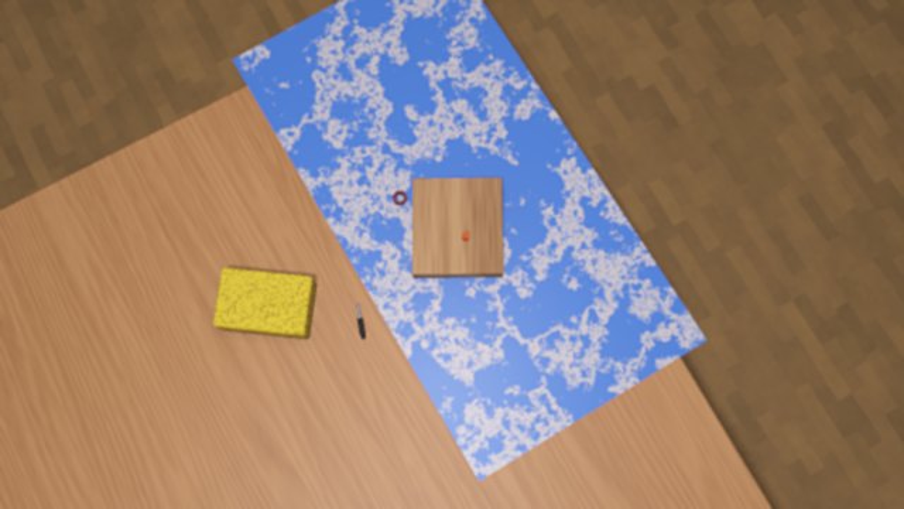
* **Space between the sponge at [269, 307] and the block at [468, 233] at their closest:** 11 cm
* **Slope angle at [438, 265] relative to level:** 0°
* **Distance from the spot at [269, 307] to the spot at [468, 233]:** 24 cm
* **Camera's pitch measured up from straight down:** 13°
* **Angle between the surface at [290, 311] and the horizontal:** 0°
